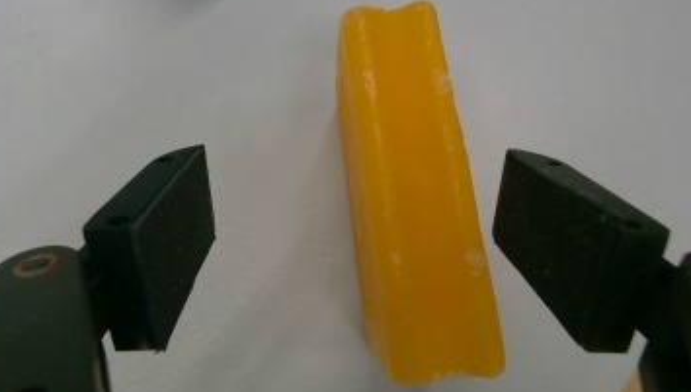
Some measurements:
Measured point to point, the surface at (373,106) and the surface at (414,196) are 1.1 in apart.
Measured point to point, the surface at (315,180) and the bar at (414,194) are 2.9 in apart.
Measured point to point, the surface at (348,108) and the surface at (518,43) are 4.5 in apart.
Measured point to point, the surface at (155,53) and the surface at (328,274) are 5.1 in apart.
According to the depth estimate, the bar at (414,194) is 4.6 in from the camera.
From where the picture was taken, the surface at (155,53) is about 7.6 in away.
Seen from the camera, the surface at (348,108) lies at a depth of 5.5 in.
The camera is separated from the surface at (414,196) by 4.6 in.
